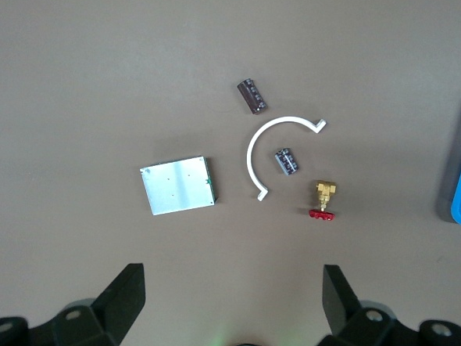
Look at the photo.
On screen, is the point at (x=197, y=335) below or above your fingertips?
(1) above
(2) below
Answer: 2
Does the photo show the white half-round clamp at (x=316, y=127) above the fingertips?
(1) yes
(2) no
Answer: 1
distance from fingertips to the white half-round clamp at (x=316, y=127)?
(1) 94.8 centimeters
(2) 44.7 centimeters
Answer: 2
